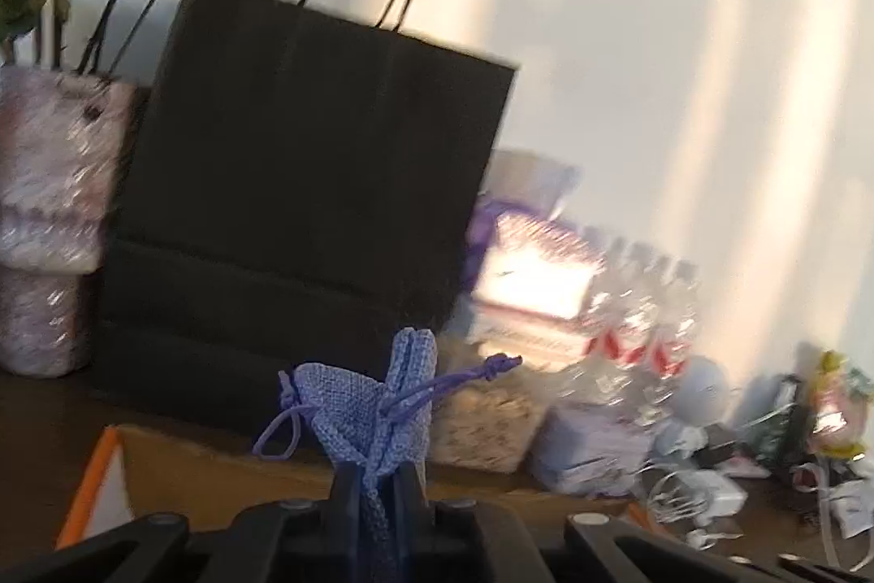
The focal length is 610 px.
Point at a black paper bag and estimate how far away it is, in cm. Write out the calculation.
Position in the image: (309, 208)
Opposite edges: (119, 182), (463, 269)
Apparent size = sqrt((463 - 119)^2 + (269 - 182)^2) = 355 px
Actual size: about 26.5 cm
Depth = focal length * actual size / apparent size = 610 * 26.5 / 355 = 45.5 cm
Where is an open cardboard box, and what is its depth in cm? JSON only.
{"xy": [114, 476], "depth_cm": 28.0}
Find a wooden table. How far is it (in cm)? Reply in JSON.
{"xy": [8, 436], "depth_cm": 35.8}
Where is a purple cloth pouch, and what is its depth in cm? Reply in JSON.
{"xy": [374, 411], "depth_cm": 16.8}
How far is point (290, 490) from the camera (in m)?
0.32
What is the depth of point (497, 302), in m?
0.45
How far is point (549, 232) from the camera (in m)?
0.44
